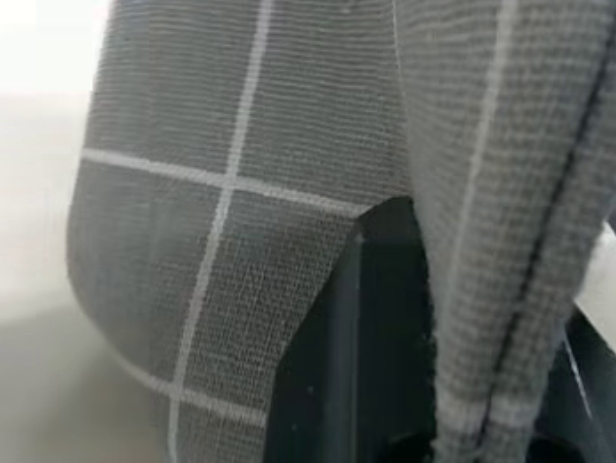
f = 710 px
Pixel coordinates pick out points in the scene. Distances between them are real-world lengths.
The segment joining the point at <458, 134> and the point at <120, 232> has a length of 8 cm.
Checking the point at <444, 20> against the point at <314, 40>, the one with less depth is the point at <444, 20>.
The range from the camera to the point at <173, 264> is 12 cm.
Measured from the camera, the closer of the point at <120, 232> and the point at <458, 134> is the point at <458, 134>.
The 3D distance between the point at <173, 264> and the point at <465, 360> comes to 7 cm.
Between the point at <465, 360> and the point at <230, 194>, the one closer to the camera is the point at <465, 360>.
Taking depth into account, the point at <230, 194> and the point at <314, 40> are 3 cm apart.
